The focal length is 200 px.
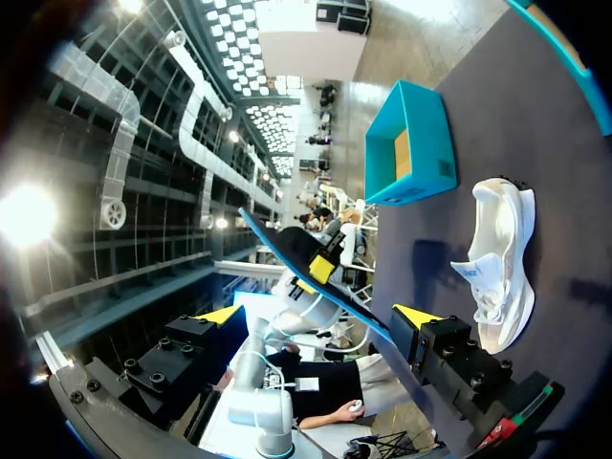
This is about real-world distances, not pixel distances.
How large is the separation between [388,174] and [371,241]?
262.3 cm

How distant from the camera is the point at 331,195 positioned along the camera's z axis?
312.4 centimetres

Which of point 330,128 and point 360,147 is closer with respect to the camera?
point 360,147

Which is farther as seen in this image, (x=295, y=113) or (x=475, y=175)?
(x=295, y=113)

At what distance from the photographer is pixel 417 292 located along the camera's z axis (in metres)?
0.568

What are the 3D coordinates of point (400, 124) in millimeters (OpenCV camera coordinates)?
(296, -406, 618)

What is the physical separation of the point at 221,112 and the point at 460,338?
7714 millimetres

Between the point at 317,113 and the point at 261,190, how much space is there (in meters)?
3.942

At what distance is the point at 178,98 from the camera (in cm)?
335.4

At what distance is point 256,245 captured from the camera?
26.354 feet

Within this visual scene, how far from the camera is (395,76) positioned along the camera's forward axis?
2169 mm

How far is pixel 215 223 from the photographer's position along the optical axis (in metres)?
6.849

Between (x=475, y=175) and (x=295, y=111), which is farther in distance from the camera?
(x=295, y=111)

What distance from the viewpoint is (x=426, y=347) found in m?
0.071

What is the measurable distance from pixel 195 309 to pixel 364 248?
19.378 ft

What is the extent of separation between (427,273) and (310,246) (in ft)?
1.292

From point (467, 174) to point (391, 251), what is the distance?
49.6 centimetres

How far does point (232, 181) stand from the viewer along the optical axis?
6987mm

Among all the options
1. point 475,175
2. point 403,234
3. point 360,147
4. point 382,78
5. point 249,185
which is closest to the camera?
point 475,175

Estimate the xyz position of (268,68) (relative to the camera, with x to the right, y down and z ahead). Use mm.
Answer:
(-1531, -4980, 4335)

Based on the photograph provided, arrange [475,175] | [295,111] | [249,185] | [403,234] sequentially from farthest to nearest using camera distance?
1. [249,185]
2. [295,111]
3. [403,234]
4. [475,175]

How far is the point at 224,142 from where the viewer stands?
6.455 m

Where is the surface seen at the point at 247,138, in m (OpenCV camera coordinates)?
(-3.087, -4.141, 7.503)
